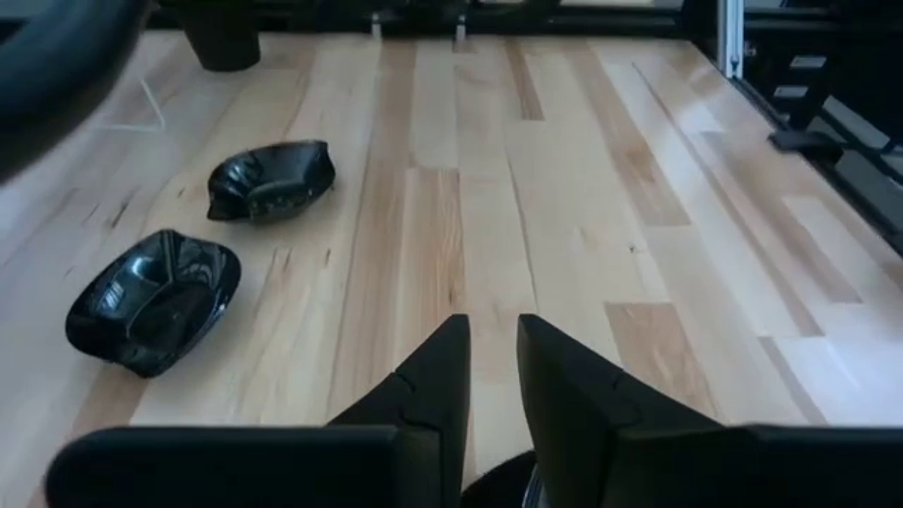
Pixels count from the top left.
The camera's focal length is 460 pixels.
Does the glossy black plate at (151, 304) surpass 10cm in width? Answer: No
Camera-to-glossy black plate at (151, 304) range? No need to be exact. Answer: The depth is 25cm.
